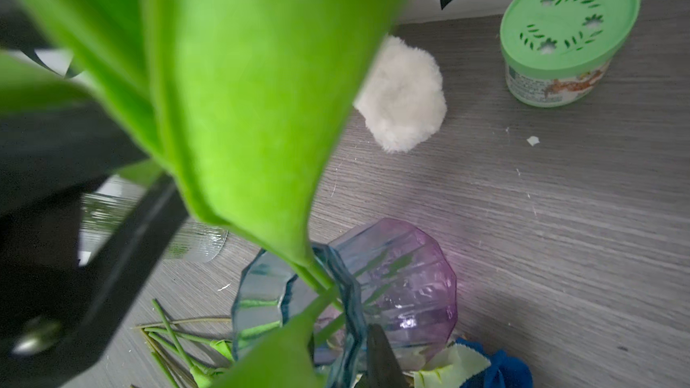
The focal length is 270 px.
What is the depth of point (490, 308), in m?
0.192
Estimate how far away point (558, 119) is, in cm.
19.8
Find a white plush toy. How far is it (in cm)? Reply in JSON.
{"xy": [401, 101], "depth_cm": 18.4}
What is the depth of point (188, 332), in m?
0.350
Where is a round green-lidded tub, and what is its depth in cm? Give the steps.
Pixel: (570, 18)
Opposite edges: (513, 0), (609, 60)
Apparent span = √((609 − 513)² + (60 − 0)²) = 113 px
True span ≈ 6.8 cm
Depth = focal length × true span / apparent span = 270 × 6.8 / 113 = 16.2 cm
